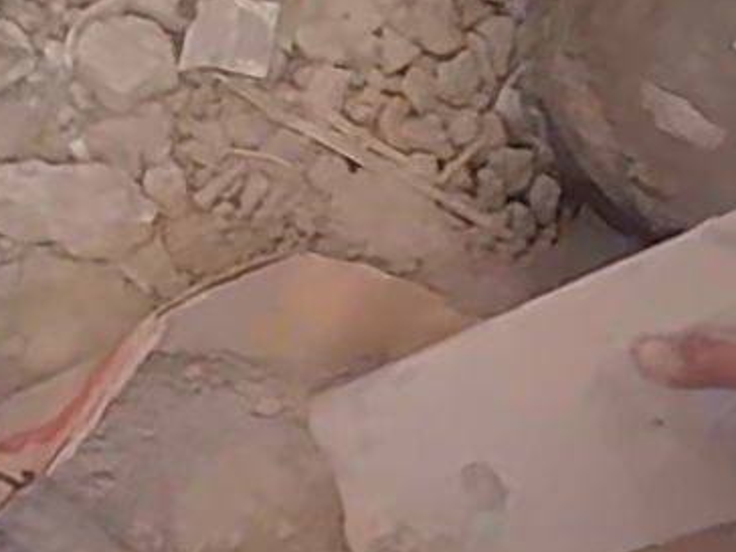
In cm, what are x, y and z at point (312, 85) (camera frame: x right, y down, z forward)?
(-3.2, -11.1, 70.6)

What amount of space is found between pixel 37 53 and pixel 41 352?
0.563 ft

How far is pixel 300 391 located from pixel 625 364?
0.20m

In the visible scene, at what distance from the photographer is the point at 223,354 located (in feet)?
2.07

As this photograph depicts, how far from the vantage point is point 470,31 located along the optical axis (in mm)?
726

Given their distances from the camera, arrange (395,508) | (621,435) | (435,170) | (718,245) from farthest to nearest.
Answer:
(435,170) → (395,508) → (621,435) → (718,245)

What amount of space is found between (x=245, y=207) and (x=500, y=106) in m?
0.16

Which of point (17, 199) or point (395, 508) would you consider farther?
point (17, 199)

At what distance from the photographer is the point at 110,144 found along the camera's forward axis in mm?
678

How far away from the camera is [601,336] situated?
1.648 ft

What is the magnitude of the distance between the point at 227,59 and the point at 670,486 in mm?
349

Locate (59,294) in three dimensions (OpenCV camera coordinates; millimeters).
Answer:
(-166, 10, 655)

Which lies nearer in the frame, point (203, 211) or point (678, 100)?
point (678, 100)

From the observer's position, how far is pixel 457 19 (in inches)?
28.59

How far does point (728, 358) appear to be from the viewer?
45.3 centimetres

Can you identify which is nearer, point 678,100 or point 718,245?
point 718,245

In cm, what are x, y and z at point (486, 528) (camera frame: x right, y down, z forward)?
(5.5, 11.7, 55.8)

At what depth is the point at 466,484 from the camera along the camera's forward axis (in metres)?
0.56

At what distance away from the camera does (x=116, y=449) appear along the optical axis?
1.976 feet

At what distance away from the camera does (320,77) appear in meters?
0.71

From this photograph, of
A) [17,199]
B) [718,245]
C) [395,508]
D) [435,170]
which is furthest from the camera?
[435,170]

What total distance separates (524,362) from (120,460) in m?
0.21

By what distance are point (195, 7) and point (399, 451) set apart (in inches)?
12.06
